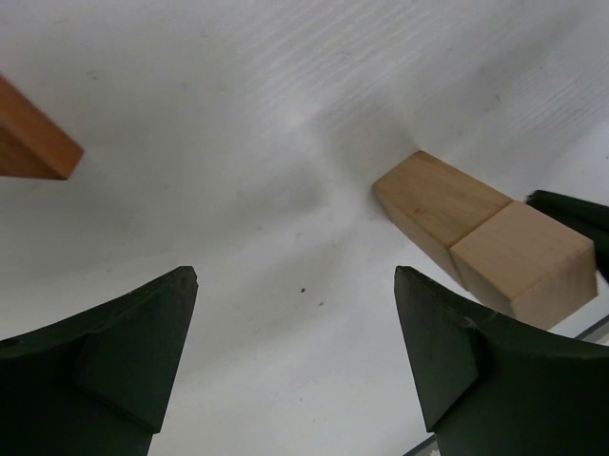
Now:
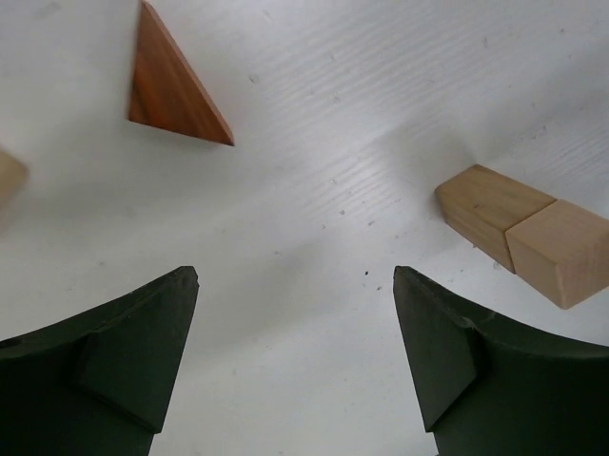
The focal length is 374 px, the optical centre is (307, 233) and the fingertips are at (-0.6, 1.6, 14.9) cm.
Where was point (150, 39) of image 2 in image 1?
out of view
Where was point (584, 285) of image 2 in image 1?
[548, 318]
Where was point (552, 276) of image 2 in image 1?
[511, 312]
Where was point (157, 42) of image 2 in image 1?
out of view
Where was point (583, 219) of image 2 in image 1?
[549, 232]
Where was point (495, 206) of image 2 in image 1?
[438, 211]
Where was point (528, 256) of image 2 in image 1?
[481, 285]
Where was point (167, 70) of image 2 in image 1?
out of view
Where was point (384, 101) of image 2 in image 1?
[290, 85]
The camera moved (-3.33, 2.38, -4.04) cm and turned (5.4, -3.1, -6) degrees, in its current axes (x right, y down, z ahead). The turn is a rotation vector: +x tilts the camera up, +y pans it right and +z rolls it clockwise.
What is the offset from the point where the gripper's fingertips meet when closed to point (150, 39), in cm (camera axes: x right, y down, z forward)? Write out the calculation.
Match in image 1: out of view, so can't triangulate
Depth by eye ~ 13.3 cm
Right of the camera = (x - centre x) * depth / focal length = (150 - 307) * 13.3 / 374 = -5.6 cm
Down from the camera = (y - centre y) * depth / focal length = (39 - 233) * 13.3 / 374 = -6.9 cm
Offset = (right, down, depth) - fingertips = (-5.6, -6.9, 13.3) - (-0.6, 1.6, 14.9) = (-5.0, -8.5, -1.6) cm
If I closed now, would that point be between the fingertips? no
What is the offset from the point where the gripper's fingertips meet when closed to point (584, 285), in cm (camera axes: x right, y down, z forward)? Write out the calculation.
Match in image 1: (548, 318)
Lens distortion: small
Without the rotation = (548, 318) rotated by (-5.4, 3.1, 6) degrees = (573, 388)
Disparity in y = 388 - 285 = 103 px
Pixels from centre = 388 - 233 = 155 px
Depth = (focal length * move down - pixels from centre * move ahead) / disparity = (374 * 2.38 - 155 * (-4.04)) / 103 = (890.12 - (-626.2)) / 103 = 1516.32 / 103 = 14.7 cm
Right of the camera ~ 11.1 cm
Down from the camera ~ 2.1 cm
Offset = (right, down, depth) - fingertips = (11.1, 2.1, 14.7) - (-0.6, 1.6, 14.9) = (11.7, 0.5, -0.2) cm
If I closed now, would that point be between the fingertips? no
